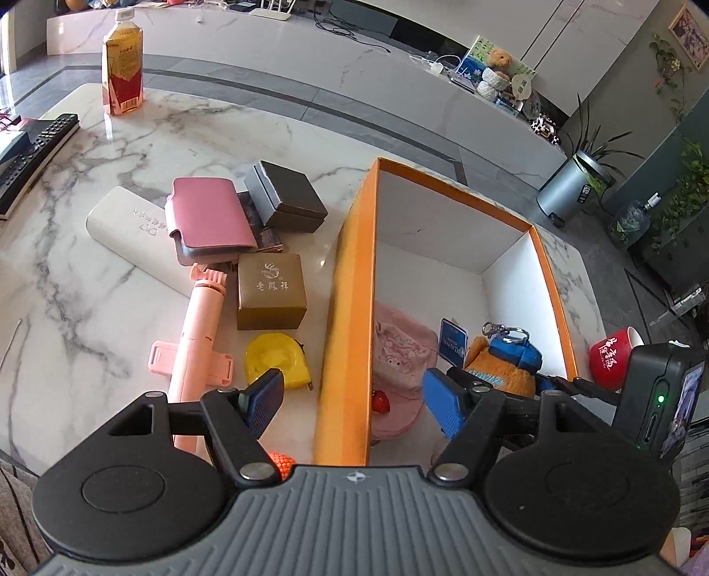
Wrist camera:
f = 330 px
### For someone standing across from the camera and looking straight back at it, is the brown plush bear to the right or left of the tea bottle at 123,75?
Left

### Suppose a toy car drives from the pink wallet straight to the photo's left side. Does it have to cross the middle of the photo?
No

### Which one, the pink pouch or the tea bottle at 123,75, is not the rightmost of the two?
The tea bottle

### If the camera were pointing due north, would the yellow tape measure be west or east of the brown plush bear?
West

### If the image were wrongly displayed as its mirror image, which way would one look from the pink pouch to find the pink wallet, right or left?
Right

